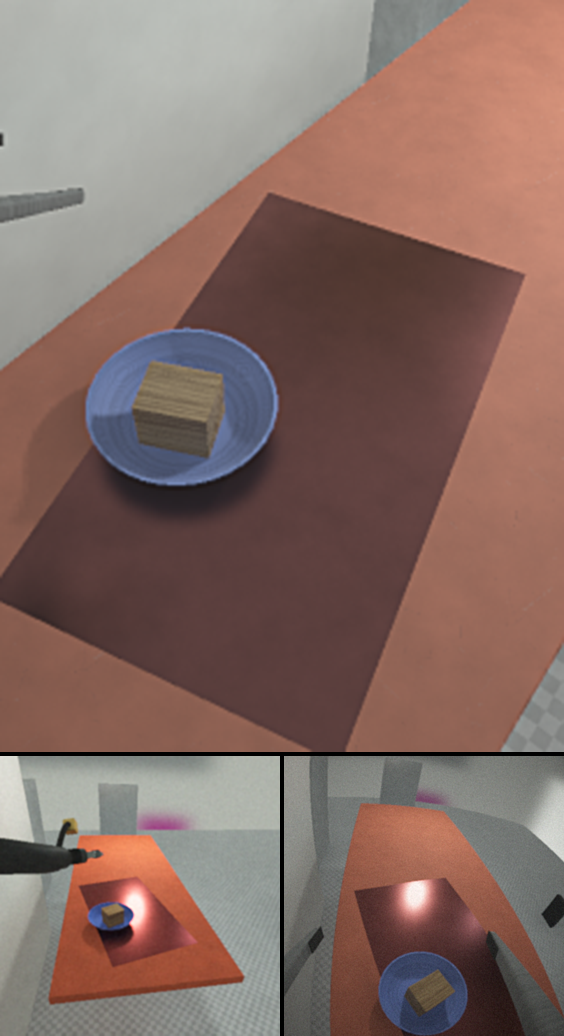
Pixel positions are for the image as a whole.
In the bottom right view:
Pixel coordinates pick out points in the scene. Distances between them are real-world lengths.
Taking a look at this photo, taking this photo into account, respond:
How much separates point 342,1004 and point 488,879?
622 millimetres

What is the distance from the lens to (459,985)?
1.138 feet

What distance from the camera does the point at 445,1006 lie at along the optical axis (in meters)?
0.325

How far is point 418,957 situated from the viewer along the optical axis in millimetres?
375

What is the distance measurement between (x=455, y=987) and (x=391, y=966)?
0.135 metres

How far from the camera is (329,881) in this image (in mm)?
1740

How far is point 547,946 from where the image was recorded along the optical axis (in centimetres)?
173.9

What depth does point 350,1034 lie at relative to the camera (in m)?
0.252

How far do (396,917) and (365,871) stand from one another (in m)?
0.203

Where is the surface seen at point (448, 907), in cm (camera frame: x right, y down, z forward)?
(7.1, 3.2, 53.5)

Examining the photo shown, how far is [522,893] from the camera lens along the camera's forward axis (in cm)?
233.6

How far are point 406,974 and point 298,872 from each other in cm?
88.8

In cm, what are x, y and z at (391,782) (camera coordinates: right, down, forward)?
(-43.7, -160.5, 233.5)

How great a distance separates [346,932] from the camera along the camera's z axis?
404 millimetres
